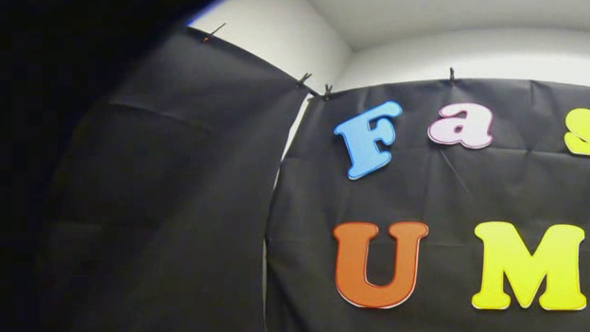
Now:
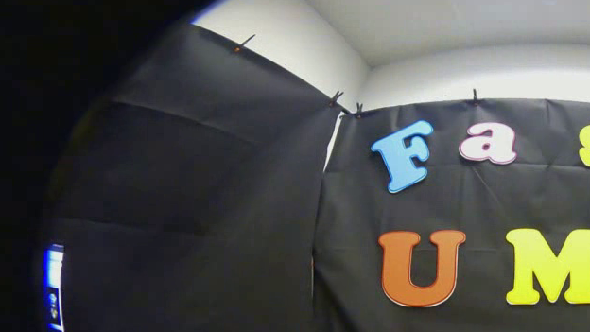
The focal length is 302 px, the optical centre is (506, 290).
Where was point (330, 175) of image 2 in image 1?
[289, 162]
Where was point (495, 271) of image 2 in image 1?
[461, 270]
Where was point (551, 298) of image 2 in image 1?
[524, 303]
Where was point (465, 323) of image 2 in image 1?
[426, 329]
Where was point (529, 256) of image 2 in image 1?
[501, 254]
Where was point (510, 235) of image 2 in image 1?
[479, 229]
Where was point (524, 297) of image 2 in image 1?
[492, 301]
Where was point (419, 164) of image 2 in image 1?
[383, 147]
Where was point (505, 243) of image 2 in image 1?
[473, 238]
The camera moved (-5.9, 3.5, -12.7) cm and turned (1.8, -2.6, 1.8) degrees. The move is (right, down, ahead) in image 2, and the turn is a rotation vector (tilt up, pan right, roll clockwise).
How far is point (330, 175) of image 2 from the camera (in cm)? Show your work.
In image 1: (289, 162)
Lens distortion: too large to triangulate
Depth by eye ≈ 96.6 cm
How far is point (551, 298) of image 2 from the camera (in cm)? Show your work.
In image 1: (524, 303)
Lens distortion: small
Without the rotation = (524, 303) rotated by (-1.8, 2.6, -1.8) degrees = (538, 312)
Shift in y = 312 - 298 = 14 px
Pixels from centre = 312 - 290 = 22 px
Depth = (focal length · move down - pixels from centre · move ahead) / shift = (302 · 3.5 - 22 · (-12.7)) / 14 = (1057 - (-279.4)) / 14 = 1336.4 / 14 = 95.5 cm
